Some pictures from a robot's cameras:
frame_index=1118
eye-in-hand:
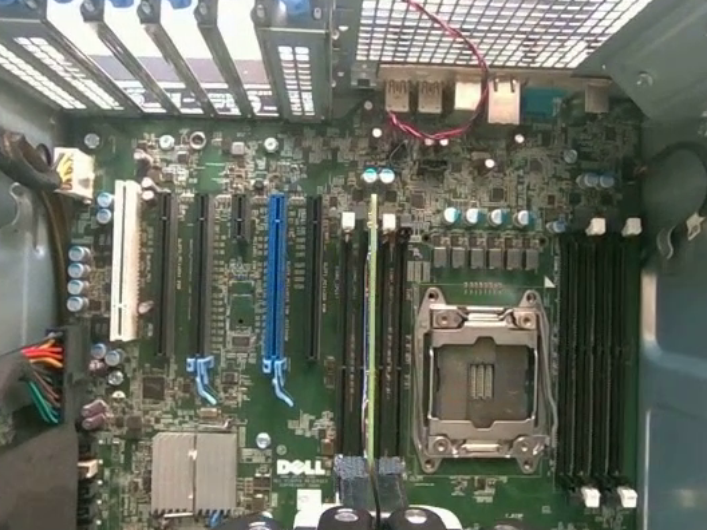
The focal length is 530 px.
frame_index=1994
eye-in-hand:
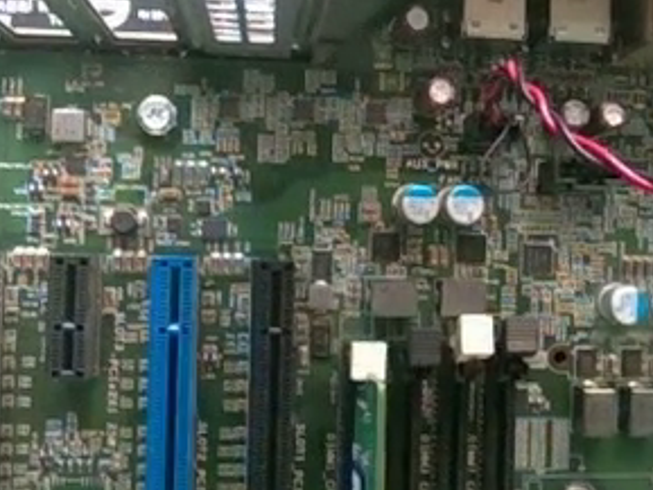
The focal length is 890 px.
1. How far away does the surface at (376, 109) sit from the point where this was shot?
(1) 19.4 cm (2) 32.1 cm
(1)
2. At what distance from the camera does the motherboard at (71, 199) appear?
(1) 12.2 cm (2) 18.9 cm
(2)
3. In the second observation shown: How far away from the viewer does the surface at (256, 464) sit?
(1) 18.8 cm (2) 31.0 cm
(1)
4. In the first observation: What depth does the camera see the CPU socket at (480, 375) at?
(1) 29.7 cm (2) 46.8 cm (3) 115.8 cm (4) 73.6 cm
(1)
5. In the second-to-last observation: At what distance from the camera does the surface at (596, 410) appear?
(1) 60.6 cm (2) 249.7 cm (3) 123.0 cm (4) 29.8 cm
(4)
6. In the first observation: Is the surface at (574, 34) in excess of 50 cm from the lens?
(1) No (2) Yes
(1)
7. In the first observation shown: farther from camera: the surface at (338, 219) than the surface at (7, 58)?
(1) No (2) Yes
(2)
